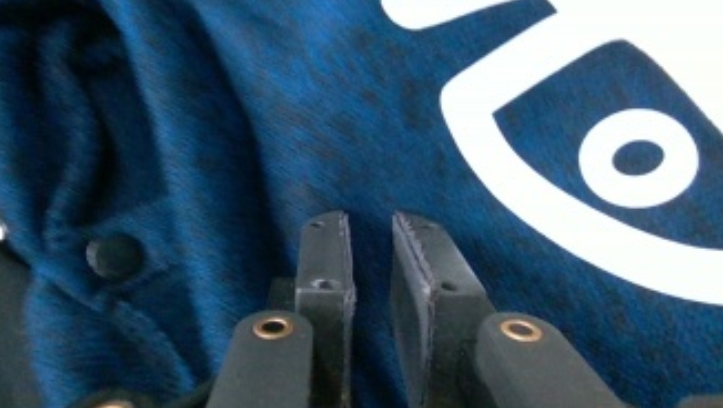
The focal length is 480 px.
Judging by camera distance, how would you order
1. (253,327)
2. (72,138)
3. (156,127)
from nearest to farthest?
(253,327)
(156,127)
(72,138)

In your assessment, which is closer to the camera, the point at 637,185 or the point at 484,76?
the point at 637,185

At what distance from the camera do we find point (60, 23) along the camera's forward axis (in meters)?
0.170

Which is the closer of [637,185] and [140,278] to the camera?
[637,185]

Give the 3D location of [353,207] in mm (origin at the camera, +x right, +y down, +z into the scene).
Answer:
(-2, 1, 136)

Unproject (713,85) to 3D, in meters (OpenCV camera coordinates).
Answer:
(0.082, -0.028, 0.121)

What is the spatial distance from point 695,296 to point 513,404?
0.065 meters

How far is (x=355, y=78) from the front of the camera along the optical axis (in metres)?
0.148

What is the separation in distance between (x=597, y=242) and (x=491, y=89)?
0.053m

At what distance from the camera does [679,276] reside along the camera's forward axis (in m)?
0.103

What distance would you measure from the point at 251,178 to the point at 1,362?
234 millimetres

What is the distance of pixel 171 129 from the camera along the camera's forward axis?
13.7 cm

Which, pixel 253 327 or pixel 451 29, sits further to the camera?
pixel 451 29

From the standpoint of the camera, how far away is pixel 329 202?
0.136 metres

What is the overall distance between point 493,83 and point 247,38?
0.082 m

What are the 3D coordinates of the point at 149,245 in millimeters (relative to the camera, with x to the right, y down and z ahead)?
(-71, 14, 155)

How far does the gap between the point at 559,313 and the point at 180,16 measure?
0.150 meters

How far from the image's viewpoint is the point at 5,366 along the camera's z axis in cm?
26.0

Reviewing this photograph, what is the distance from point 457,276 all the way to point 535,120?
0.225 ft

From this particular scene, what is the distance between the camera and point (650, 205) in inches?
4.42

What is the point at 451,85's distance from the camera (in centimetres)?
14.5

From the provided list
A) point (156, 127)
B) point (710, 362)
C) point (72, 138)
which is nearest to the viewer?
point (710, 362)

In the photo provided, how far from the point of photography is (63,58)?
0.170 meters
